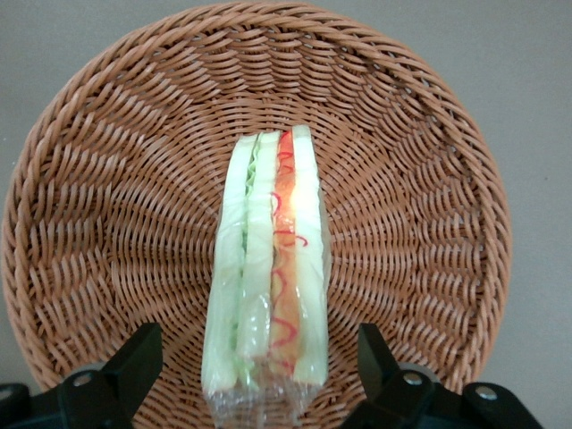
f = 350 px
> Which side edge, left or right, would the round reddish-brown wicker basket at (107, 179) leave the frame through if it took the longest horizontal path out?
Right
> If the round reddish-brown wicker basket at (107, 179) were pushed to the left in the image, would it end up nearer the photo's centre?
No
